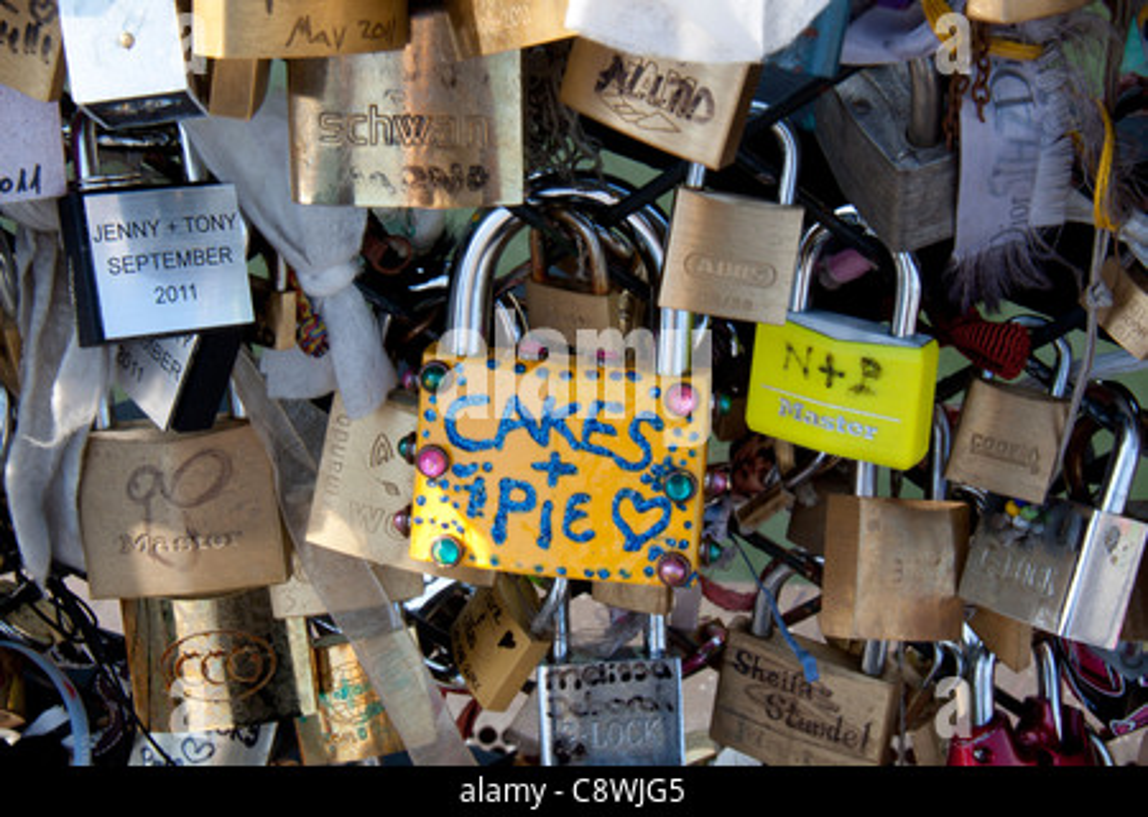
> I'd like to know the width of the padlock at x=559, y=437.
0.069 m
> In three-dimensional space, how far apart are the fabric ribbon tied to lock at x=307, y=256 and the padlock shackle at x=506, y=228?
0.045 m
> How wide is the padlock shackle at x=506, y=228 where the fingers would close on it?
0.054 m
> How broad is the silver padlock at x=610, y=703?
0.035 m
